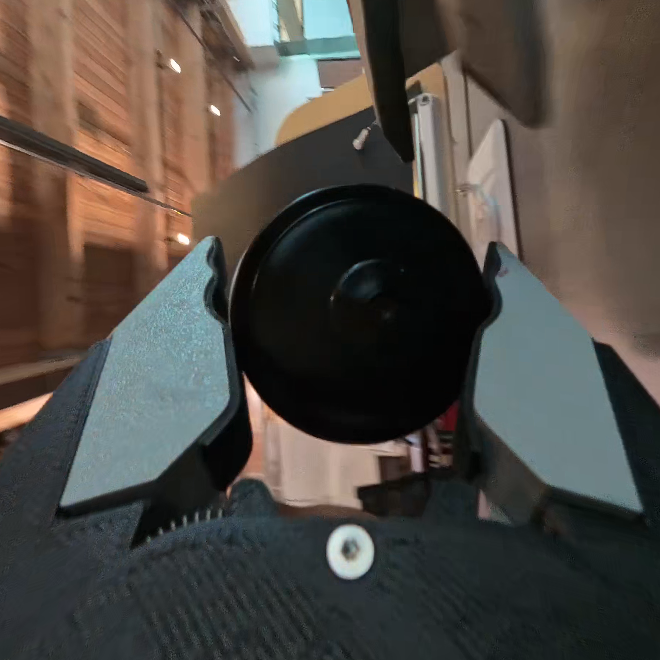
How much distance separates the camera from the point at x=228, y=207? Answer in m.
Around 0.580 m
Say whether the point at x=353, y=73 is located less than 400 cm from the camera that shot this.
Yes
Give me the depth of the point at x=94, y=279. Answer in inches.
Around 147.7 in
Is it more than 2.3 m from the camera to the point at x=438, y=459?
No
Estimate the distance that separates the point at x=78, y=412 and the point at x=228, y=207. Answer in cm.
Around 55.1 cm
